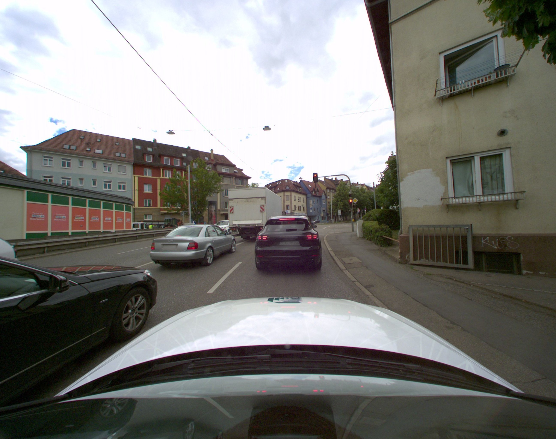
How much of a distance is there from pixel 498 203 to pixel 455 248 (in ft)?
4.69

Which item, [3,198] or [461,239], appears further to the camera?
[3,198]

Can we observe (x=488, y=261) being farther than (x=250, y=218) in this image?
No

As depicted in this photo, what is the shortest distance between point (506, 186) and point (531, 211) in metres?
0.74

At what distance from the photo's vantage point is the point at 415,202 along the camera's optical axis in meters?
6.16

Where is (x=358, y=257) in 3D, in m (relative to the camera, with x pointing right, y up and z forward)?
(2.67, -1.33, 7.20)

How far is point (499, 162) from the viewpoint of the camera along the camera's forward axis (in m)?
5.26

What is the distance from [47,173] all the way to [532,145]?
55.6 meters

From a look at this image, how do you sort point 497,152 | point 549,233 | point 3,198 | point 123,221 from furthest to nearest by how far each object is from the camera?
point 123,221, point 3,198, point 497,152, point 549,233

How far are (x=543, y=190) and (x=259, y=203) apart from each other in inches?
448

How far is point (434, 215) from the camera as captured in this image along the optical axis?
5897 mm

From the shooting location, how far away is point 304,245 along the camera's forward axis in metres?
5.58

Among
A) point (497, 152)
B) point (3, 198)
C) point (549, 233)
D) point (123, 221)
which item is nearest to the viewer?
point (549, 233)

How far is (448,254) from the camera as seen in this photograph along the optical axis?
561cm

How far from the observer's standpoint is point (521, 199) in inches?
195

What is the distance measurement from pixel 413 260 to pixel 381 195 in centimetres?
1327

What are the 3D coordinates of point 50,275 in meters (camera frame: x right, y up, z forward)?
(-2.03, -0.50, 1.83)

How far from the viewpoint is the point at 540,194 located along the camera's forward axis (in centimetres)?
479

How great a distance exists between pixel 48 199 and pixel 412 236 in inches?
723

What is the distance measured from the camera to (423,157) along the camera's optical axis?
239 inches

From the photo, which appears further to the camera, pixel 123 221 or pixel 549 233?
pixel 123 221

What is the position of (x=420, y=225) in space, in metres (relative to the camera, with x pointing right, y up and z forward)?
(3.94, -0.20, 5.91)

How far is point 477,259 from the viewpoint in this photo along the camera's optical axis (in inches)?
219
